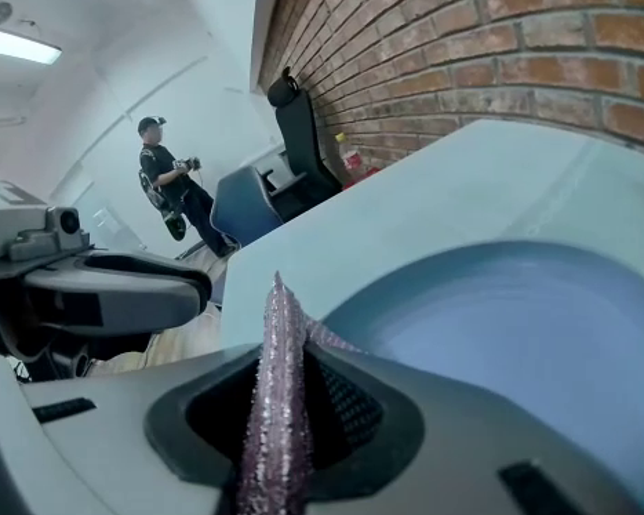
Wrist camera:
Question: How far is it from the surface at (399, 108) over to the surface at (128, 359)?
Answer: 278.2 centimeters.

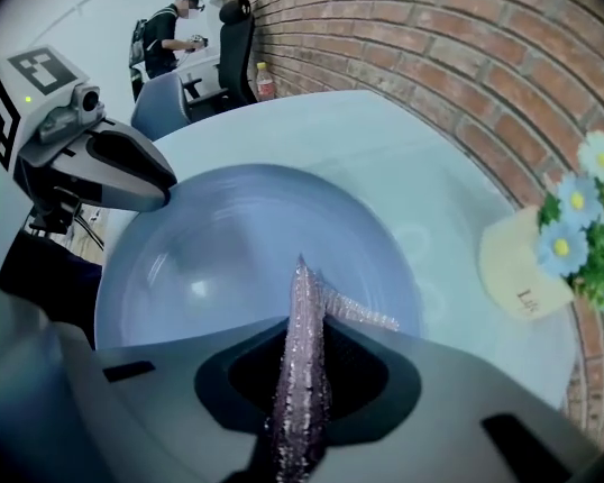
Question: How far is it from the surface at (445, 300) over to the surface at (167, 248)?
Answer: 25.7 centimeters.

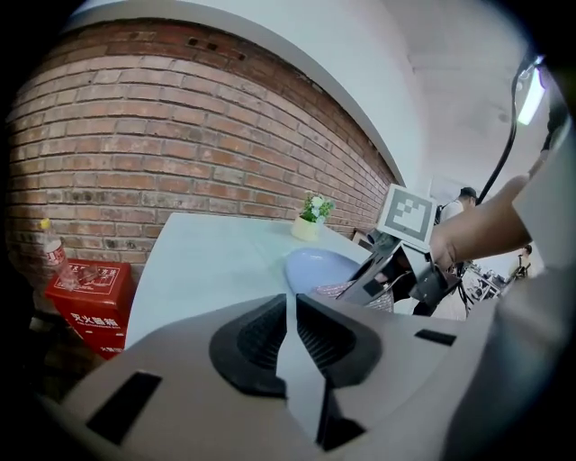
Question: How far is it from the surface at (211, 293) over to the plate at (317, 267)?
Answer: 24.3 centimeters.

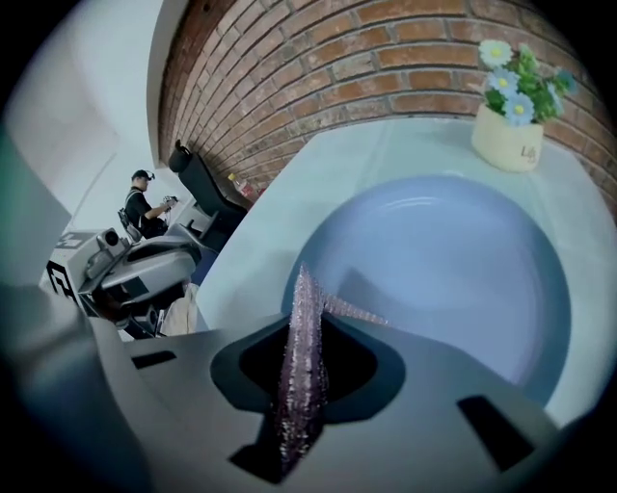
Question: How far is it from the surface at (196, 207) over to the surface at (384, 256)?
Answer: 201.4 centimeters.

